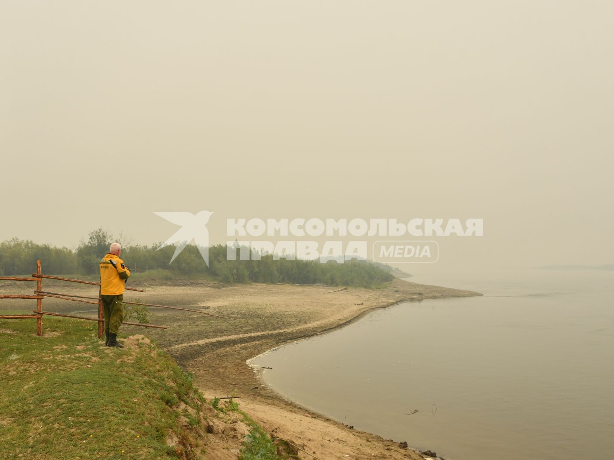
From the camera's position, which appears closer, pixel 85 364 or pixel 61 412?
pixel 61 412

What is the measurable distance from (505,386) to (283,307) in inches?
832

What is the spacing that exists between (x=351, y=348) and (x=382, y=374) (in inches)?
210

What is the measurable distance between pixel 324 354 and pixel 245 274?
35412 millimetres

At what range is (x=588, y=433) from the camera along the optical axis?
45.2 feet

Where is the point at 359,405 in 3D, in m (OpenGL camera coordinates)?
(1.78, -5.98, -15.57)

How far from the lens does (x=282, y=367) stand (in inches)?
771

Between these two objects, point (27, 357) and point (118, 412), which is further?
point (27, 357)

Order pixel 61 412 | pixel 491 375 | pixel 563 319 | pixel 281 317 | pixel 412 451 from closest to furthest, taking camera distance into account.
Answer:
pixel 61 412 → pixel 412 451 → pixel 491 375 → pixel 281 317 → pixel 563 319

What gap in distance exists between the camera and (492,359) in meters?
24.4

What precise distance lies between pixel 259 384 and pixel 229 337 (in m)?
7.55

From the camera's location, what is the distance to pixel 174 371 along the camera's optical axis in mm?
9448

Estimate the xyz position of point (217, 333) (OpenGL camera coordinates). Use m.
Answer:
(-4.68, -5.48, -24.39)

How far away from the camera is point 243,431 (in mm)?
8763

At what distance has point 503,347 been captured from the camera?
2799 centimetres

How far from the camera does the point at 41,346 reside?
34.3 feet

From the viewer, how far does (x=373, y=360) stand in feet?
74.7

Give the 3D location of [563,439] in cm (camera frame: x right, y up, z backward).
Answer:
(745, -610, -1316)

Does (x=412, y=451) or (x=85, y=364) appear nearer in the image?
(x=85, y=364)

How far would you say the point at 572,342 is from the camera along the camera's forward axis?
30329 millimetres

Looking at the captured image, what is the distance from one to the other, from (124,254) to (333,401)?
4733 centimetres

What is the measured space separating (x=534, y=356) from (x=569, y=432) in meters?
12.8

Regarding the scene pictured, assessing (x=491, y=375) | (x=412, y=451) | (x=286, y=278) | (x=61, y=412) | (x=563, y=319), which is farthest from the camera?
(x=286, y=278)
